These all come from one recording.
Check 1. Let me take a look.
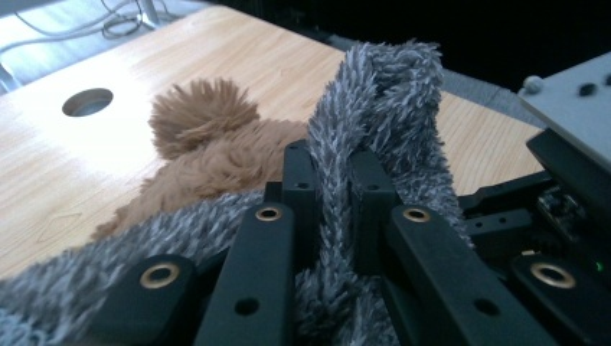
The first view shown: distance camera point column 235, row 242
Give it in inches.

2.6

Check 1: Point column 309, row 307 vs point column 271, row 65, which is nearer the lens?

point column 309, row 307

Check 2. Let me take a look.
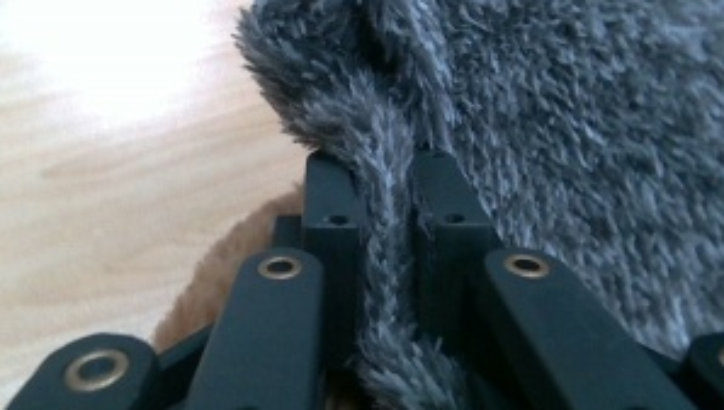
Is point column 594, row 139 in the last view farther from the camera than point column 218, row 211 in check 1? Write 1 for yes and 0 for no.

1

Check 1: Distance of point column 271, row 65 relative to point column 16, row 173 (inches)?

10.5

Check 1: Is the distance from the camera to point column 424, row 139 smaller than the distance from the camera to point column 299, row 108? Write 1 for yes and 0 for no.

1

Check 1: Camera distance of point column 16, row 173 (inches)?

10.5

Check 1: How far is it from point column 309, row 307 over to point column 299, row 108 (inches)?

10.2

